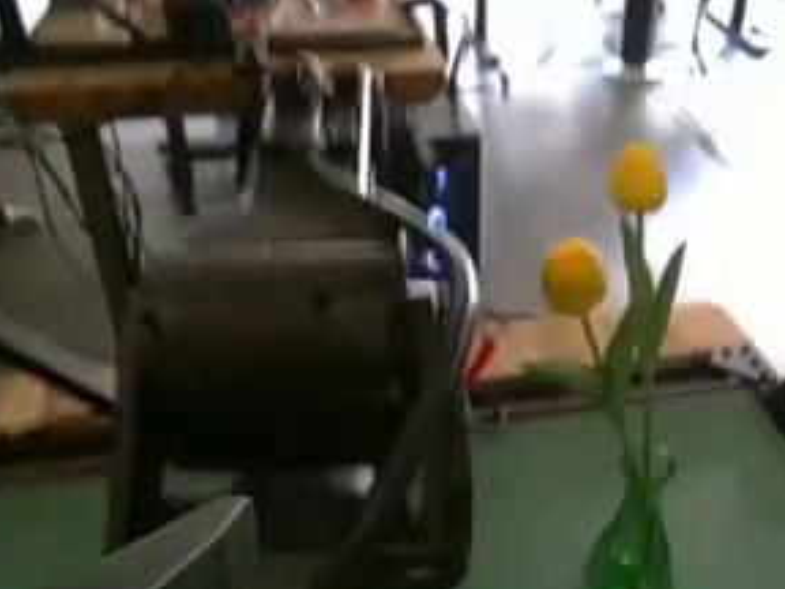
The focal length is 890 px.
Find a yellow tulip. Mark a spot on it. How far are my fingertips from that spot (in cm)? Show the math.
Where the fingertips would meet: at (574, 541), depth ≈ 10.9 cm
Yellow tulip: at (576, 282), depth ≈ 43.9 cm
Ahead = object depth − fingertip depth = 43.9 − 10.9 = 33.0 cm
Right of the fingertips ≈ 3.3 cm
Down from the fingertips ≈ -7.2 cm
Distance = √(ahead² + right² + down²) = √(33.0² + 3.3² + (-7.2)²) = 33.9 cm
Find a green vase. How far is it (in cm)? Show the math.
Pixel: (630, 579)
Edges: (595, 545), (669, 545)
Size in the image = 669 − 595 = 74 px
Real size ≈ 5.3 cm
Depth = focal length × real size / size in the image = 890 × 5.3 / 74 = 63.7 cm
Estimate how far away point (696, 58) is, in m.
4.291
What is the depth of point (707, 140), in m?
3.503
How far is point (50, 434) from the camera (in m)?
0.775
